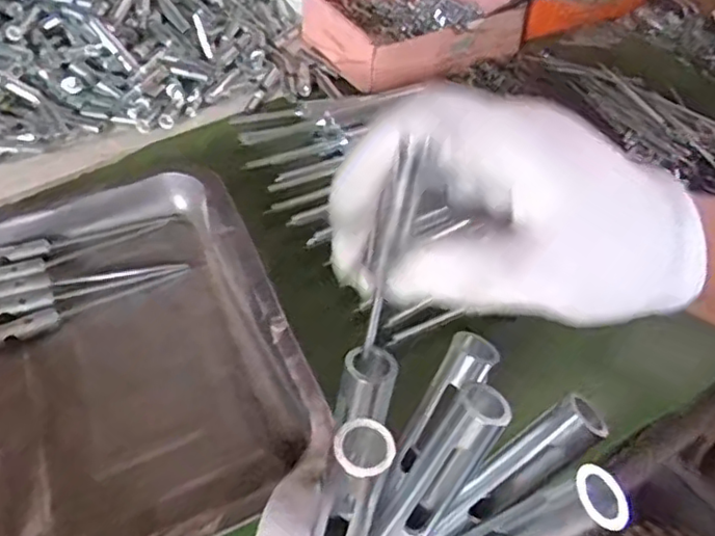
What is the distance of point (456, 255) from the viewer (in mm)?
208

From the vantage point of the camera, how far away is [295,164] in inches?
19.33

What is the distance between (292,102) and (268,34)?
102mm

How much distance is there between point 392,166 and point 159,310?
0.276 m

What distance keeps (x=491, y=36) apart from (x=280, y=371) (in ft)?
1.244

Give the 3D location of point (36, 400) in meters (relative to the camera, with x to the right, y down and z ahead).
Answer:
(-0.176, 0.071, 0.379)

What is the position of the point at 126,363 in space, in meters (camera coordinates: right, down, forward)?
(-0.135, 0.054, 0.399)

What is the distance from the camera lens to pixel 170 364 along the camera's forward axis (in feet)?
1.306

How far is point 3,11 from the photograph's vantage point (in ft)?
1.777

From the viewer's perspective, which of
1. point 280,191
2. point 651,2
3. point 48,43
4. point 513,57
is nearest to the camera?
point 280,191

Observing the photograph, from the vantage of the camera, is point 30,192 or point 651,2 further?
point 651,2

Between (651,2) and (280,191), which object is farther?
(651,2)

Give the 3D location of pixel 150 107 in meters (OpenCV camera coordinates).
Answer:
(-0.168, -0.131, 0.533)

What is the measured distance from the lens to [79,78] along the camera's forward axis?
53.5 centimetres

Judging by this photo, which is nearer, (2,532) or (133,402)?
(2,532)

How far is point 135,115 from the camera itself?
53.0 cm

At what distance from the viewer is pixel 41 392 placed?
0.383 metres

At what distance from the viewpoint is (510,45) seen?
23.91 inches

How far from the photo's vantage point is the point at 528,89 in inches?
22.94

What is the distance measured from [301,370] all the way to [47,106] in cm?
33.2

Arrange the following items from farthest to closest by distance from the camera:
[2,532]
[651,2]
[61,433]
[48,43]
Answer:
[651,2] > [48,43] > [61,433] > [2,532]

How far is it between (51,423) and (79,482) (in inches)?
1.63

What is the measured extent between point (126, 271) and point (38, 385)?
8.4 cm
